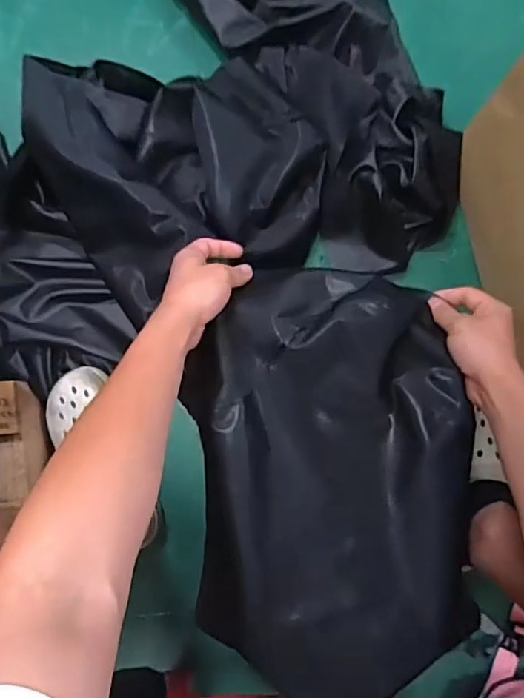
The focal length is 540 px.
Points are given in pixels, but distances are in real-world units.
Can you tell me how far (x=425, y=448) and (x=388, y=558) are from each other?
12.0 centimetres

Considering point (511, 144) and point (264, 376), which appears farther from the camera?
point (511, 144)

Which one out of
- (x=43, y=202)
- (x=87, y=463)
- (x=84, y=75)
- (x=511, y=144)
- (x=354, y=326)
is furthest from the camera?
(x=43, y=202)

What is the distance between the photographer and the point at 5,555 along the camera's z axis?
0.31m

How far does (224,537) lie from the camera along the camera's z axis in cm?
55.7

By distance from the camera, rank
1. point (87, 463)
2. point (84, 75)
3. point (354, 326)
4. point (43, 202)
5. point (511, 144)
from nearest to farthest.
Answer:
1. point (87, 463)
2. point (354, 326)
3. point (511, 144)
4. point (84, 75)
5. point (43, 202)

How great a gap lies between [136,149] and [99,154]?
62 millimetres

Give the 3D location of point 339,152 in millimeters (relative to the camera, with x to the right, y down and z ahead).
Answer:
(115, -292, 814)

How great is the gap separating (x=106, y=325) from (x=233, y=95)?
0.39m

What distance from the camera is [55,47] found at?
33.66 inches

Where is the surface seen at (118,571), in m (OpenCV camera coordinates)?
(-0.093, 0.144, 0.340)

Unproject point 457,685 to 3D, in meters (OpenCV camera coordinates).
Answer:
(0.276, 0.476, 0.751)

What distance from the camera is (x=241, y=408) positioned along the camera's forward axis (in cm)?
55.0

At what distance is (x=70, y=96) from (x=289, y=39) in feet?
1.10

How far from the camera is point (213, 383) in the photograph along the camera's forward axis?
0.55 meters

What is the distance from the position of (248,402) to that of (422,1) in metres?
0.75

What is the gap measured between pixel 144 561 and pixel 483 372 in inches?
21.17

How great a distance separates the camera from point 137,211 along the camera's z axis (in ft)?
2.36

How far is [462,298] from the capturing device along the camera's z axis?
574 mm

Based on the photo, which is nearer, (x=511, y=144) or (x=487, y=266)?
(x=511, y=144)

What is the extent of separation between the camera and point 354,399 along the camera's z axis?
1.809 ft

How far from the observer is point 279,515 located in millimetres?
548
